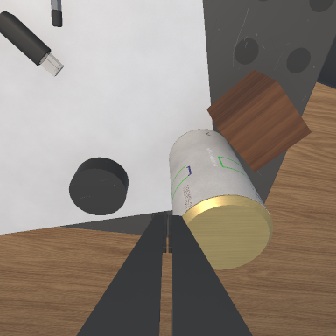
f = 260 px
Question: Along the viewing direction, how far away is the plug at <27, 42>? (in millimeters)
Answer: 208 millimeters.

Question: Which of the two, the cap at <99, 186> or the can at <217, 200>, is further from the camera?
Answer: The cap, I'd say.

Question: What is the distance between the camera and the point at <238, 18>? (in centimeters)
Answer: Roughly 21.6 centimeters.

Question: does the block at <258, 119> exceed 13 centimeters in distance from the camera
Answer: yes

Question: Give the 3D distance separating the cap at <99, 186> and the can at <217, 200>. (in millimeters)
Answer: It's about 145 millimeters.

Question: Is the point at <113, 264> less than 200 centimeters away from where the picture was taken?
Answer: yes

